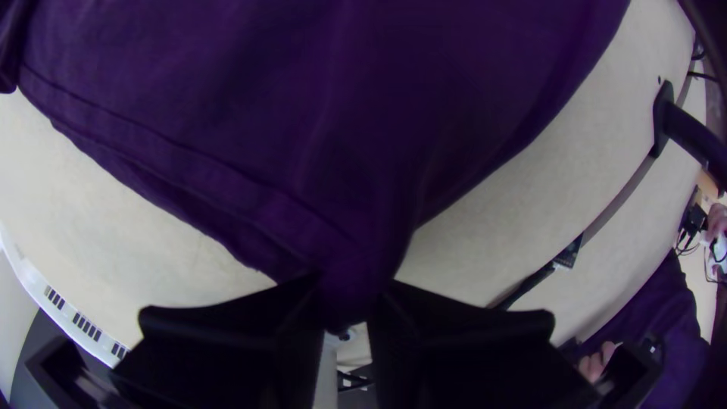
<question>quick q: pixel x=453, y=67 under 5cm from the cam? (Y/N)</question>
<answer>N</answer>
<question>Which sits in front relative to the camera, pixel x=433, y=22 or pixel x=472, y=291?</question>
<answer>pixel x=433, y=22</answer>
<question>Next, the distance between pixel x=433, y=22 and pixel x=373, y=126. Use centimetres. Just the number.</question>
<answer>4.1</answer>
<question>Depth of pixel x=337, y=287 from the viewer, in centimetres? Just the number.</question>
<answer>9.0</answer>
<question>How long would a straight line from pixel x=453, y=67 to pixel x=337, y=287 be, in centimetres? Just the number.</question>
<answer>8.7</answer>
